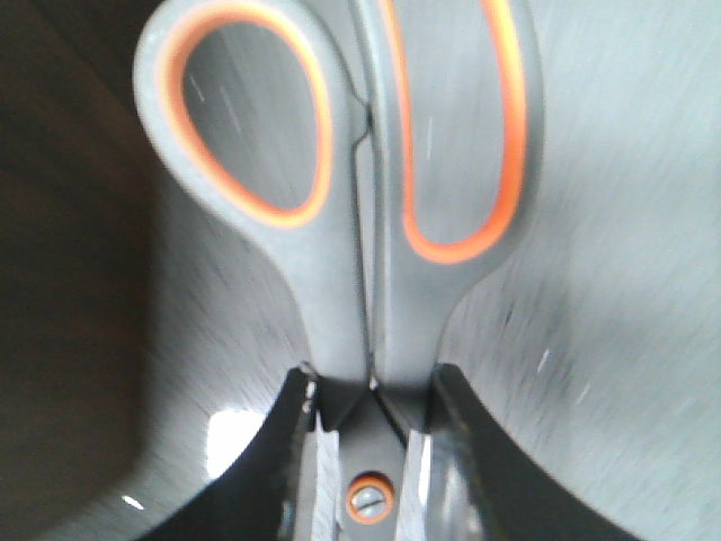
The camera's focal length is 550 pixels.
the point at (x=401, y=471) z-depth (mm) = 119
lens-to-point at (x=445, y=209) distance (mm) = 295
the point at (x=272, y=342) depth from viewpoint (mm) = 280
camera depth of the point at (x=317, y=292) (mm) = 105
depth reading for the point at (x=619, y=58) (mm) = 307
